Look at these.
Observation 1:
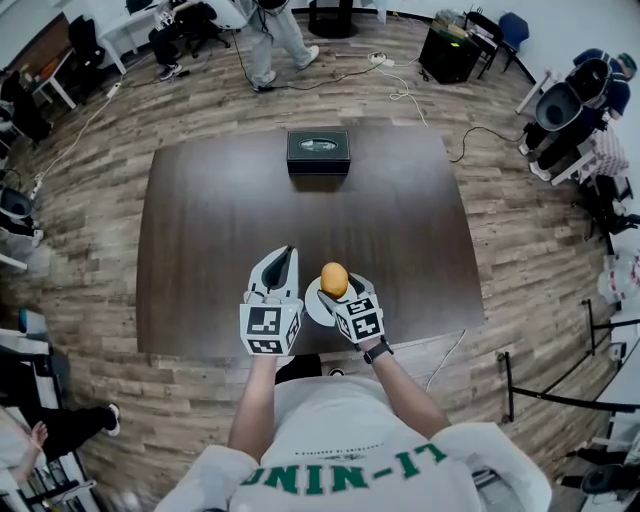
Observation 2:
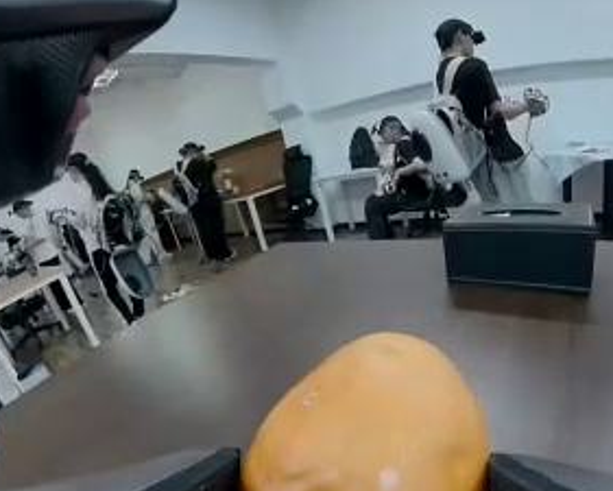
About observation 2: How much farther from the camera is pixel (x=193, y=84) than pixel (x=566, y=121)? 285.9 cm
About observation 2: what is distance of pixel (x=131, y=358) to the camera 53.3 cm
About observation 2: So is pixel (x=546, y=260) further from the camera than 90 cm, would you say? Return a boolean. false
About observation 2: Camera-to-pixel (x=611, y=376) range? 21.6 cm
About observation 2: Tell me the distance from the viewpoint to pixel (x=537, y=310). 35.1 cm
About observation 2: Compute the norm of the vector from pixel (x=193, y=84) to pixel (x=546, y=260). 623.9 cm
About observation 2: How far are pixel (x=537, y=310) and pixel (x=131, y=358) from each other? 63.1 cm
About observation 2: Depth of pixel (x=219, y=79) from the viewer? 514.0 cm
